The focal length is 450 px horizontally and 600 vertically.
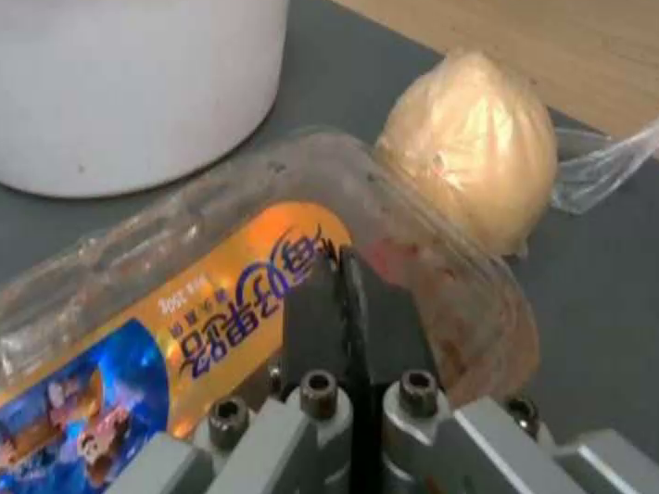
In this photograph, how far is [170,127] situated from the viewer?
21.5 centimetres

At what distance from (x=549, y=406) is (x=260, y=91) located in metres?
0.182

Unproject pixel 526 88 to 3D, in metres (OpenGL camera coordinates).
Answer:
(0.083, 0.050, -0.199)

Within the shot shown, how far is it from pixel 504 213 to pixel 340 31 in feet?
0.713

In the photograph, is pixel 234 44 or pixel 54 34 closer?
pixel 54 34

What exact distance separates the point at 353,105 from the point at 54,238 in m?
0.180

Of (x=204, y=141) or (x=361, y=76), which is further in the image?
(x=361, y=76)

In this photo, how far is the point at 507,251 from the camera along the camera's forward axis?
0.202 m

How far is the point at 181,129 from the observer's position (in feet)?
0.720

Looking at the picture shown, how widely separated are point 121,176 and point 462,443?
7.60 inches

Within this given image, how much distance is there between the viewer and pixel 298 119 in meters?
0.277

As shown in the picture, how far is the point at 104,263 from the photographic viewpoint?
0.186 meters

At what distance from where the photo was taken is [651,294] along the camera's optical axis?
20.0 centimetres

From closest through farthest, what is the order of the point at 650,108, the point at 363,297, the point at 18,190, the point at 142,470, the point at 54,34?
1. the point at 142,470
2. the point at 363,297
3. the point at 54,34
4. the point at 18,190
5. the point at 650,108

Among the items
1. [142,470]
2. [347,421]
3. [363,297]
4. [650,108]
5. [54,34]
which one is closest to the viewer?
[142,470]

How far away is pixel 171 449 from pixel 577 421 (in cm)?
14.3

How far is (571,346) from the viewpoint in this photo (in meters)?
0.179

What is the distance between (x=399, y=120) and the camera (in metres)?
0.200

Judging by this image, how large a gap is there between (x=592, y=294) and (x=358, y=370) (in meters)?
0.143

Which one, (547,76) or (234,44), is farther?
(547,76)

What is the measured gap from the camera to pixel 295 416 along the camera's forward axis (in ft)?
0.261

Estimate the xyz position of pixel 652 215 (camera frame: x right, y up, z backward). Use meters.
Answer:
(0.161, 0.012, -0.234)

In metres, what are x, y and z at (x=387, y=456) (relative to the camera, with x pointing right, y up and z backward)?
(0.012, -0.032, -0.091)
